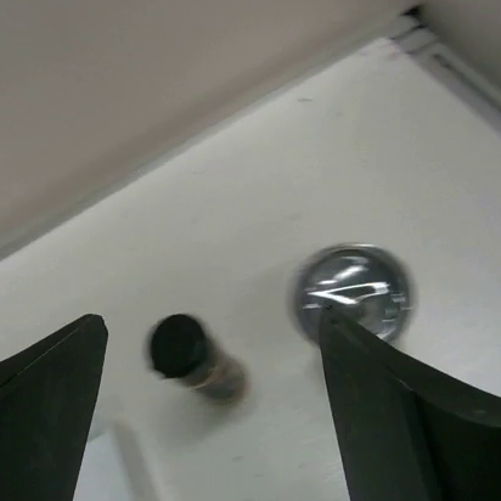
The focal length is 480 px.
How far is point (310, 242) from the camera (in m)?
0.416
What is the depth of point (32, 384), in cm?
9.6
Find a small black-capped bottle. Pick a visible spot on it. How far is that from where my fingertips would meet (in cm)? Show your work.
Where the fingertips would meet: at (210, 323), depth ~ 14.9 cm
Small black-capped bottle: at (183, 353), depth ~ 28.8 cm
Ahead = object depth - fingertip depth = 28.8 - 14.9 = 13.9 cm
Right of the fingertips ~ -2.1 cm
Down from the fingertips ~ 3.6 cm
Total distance = sqrt(ahead**2 + right**2 + down**2) = sqrt(13.9**2 + (-2.1)**2 + 3.6**2) = 14.5 cm
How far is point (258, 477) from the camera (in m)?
0.342
